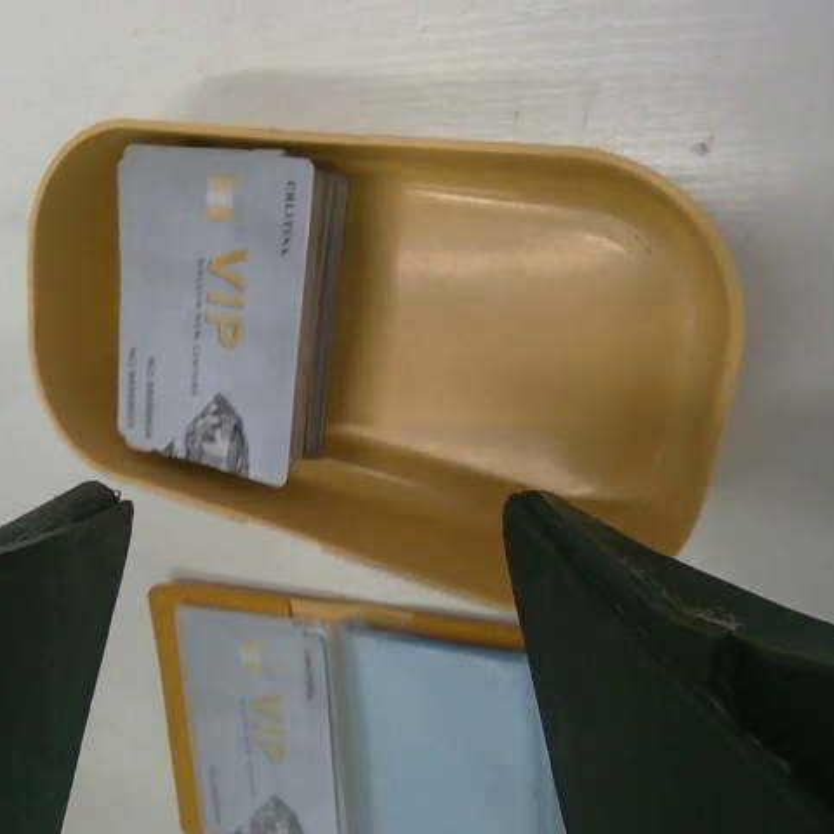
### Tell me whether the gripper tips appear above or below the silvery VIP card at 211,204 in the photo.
Below.

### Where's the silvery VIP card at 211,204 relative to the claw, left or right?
Left.

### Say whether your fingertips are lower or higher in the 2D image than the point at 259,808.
Higher.

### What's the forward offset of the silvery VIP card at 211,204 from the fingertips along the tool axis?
About 3.5 in.

